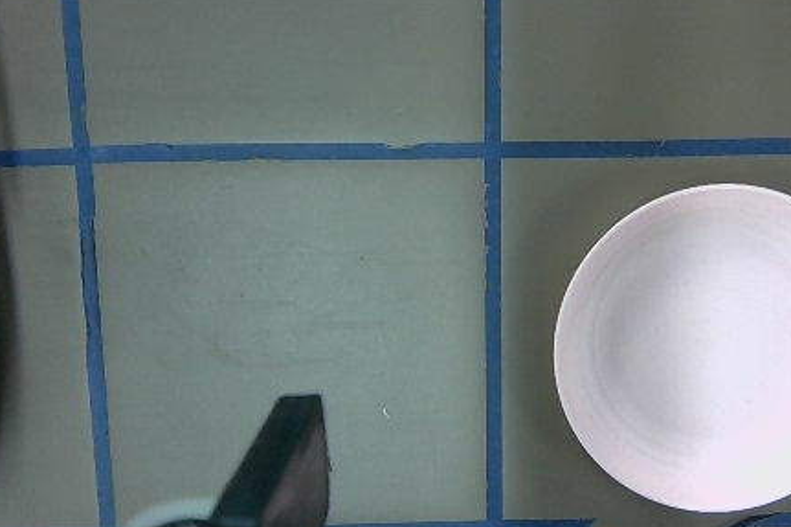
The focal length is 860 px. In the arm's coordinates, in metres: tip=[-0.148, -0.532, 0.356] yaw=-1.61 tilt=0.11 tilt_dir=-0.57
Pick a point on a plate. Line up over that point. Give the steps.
Plate: pixel (722, 320)
Spot straight below the gripper: (518, 206)
Error right in the picture ≈ 0.124 m
Error up in the picture ≈ -0.071 m
Picture right, in the arm's axes = (cos(yaw), sin(yaw)) = (cos(-1.61), sin(-1.61)) = (-0.039, -0.999)
Picture up, in the arm's axes = (-sin(yaw), cos(yaw)) = (0.999, -0.039)
Move = error right · picture right + error up · picture up = 0.124 · (-0.039, -0.999) + (-0.071) · (0.999, -0.039) = (-0.076, -0.121) m
Target = tip + move = (-0.148, -0.532) + (-0.076, -0.121) = (-0.224, -0.653) m
Length of the move = √((-0.076)² + (-0.121)²) = 0.143 m
Lined up before moving (within 0.02 m)? 0.143 ≥ 0.02, so no
